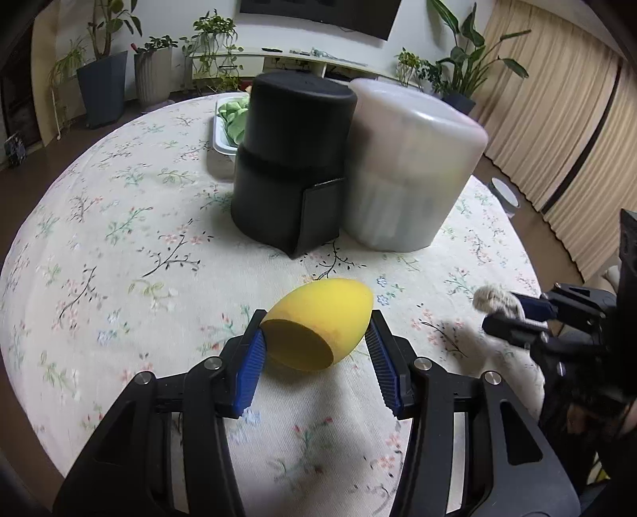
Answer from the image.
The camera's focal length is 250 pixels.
Q1. What is the distance between the camera and the yellow sponge at [319, 324]? (Unit: millimeters)
A1. Close to 92 millimeters.

Q2. Need depth of the bench at [120, 247] from the camera. (Unit: millimeters)
A2. Looks like 147 millimeters.

Q3. Could you tell me how far apart the yellow sponge at [319, 324] and the bench at [120, 247] really are? (Unit: millimeters)
A3. approx 167 millimeters

Q4. Which sits closer to the camera, the point at [222, 181] or the point at [161, 360], in this frame?
A4. The point at [161, 360], it seems.

Q5. Give the 3D distance separating the point at [168, 91] and the point at [205, 385]. (Unit: millimeters)
A5. I get 1950 millimeters.

